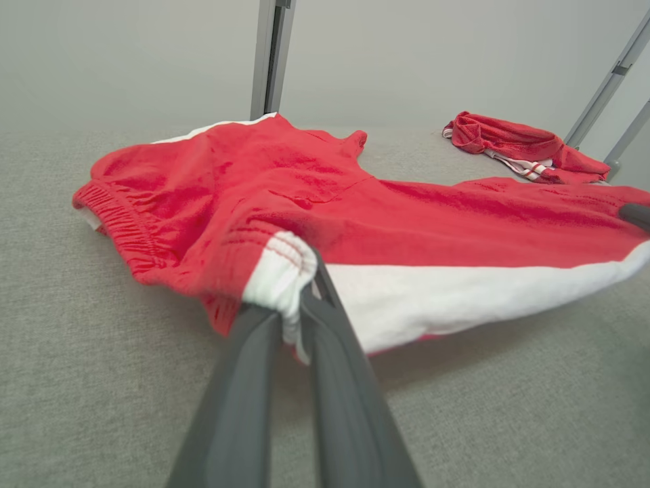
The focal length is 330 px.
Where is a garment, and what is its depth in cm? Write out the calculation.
Position in the image: (524, 146)
Edge pixels: (455, 118), (596, 181)
Apparent size = √((596 - 455)² + (181 - 118)²) = 154 px
Actual size ≈ 20.4 cm
Depth = focal length · actual size / apparent size = 330 · 20.4 / 154 = 43.7 cm
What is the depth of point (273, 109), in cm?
72.7
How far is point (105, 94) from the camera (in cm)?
59.8
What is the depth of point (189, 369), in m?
0.17
